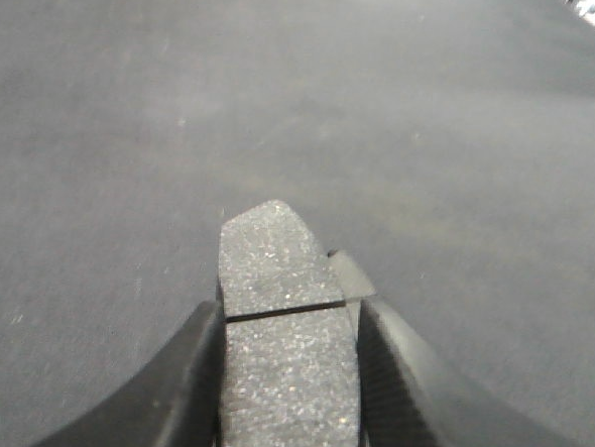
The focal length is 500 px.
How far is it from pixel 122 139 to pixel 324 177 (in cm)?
20.1

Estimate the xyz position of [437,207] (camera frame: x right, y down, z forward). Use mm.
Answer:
(141, -16, 504)

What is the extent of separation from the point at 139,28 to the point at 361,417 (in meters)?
0.660

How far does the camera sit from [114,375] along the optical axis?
31.6 centimetres

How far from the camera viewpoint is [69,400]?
0.300 metres

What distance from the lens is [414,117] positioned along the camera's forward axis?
2.064 ft

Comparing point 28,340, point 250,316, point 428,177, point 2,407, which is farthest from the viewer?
point 428,177

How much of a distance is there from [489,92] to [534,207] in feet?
0.854

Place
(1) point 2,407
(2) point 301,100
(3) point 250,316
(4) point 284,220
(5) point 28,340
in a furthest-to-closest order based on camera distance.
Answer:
(2) point 301,100
(5) point 28,340
(1) point 2,407
(4) point 284,220
(3) point 250,316

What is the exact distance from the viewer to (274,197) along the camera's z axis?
1.524 feet

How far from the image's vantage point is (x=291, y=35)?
28.92 inches

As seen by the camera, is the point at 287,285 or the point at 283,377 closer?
the point at 283,377

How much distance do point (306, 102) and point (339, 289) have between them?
1.625ft

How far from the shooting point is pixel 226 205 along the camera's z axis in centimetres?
44.4

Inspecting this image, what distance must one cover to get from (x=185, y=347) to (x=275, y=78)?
1.870 feet

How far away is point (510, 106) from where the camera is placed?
2.323 feet

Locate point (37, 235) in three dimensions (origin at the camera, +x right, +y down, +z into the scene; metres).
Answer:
(-0.198, 0.009, 0.379)

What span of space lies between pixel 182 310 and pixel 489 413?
1.002 ft

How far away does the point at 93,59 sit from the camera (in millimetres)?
576

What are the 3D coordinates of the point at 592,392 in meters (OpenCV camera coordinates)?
(0.221, 0.126, 0.381)

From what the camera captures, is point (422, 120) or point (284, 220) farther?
point (422, 120)

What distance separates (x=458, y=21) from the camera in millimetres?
928

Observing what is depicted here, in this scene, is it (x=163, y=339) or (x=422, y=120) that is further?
(x=422, y=120)
